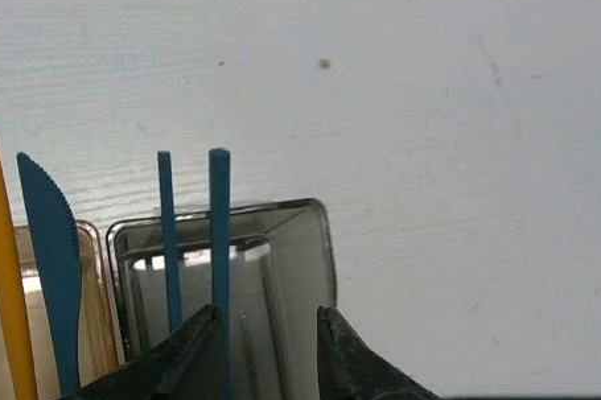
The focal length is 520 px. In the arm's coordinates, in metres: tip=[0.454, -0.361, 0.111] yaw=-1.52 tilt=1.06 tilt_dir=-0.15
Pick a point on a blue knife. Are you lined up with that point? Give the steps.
Blue knife: pixel (50, 255)
Where the gripper would land if lowered vertically: (205, 324)
Gap right in the image ≈ -0.063 m
Gap up in the image ≈ 0.020 m
Image right, in the arm's axes = (cos(yaw), sin(yaw)) = (cos(-1.52), sin(-1.52)) = (0.051, -0.999)
Image up, in the arm's axes = (-sin(yaw), cos(yaw)) = (0.999, 0.051)
Move = gap right × image right + gap up × image up = -0.063 × (0.051, -0.999) + 0.020 × (0.999, 0.051) = (0.017, 0.064) m
Target = tip + move = (0.454, -0.361) + (0.017, 0.064) = (0.471, -0.297) m
Distance to move = √(0.017² + 0.064²) = 0.066 m
Lined up (within 0.02 m)? 0.066 ≥ 0.02, so no
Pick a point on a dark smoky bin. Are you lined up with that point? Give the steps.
Dark smoky bin: pixel (299, 275)
Where the gripper would land if lowered vertically: (205, 324)
Gap right in the image ≈ 0.045 m
Gap up in the image ≈ 0.024 m
Image right, in the arm's axes = (cos(yaw), sin(yaw)) = (cos(-1.52), sin(-1.52)) = (0.051, -0.999)
Image up, in the arm's axes = (-sin(yaw), cos(yaw)) = (0.999, 0.051)
Move = gap right × image right + gap up × image up = 0.045 × (0.051, -0.999) + 0.024 × (0.999, 0.051) = (0.026, -0.044) m
Target = tip + move = (0.454, -0.361) + (0.026, -0.044) = (0.480, -0.405) m
Distance to move = √(0.026² + (-0.044)²) = 0.051 m
Lined up (within 0.02 m)? 0.051 ≥ 0.02, so no
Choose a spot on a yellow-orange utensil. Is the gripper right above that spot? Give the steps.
Yellow-orange utensil: pixel (3, 255)
Where the gripper would land if lowered vertically: (205, 324)
Gap right in the image ≈ -0.076 m
Gap up in the image ≈ 0.019 m
Image right, in the arm's axes = (cos(yaw), sin(yaw)) = (cos(-1.52), sin(-1.52)) = (0.051, -0.999)
Image up, in the arm's axes = (-sin(yaw), cos(yaw)) = (0.999, 0.051)
Move = gap right × image right + gap up × image up = -0.076 × (0.051, -0.999) + 0.019 × (0.999, 0.051) = (0.015, 0.077) m
Target = tip + move = (0.454, -0.361) + (0.015, 0.077) = (0.469, -0.284) m
Distance to move = √(0.015² + 0.077²) = 0.078 m
Lined up (within 0.02 m)? 0.078 ≥ 0.02, so no
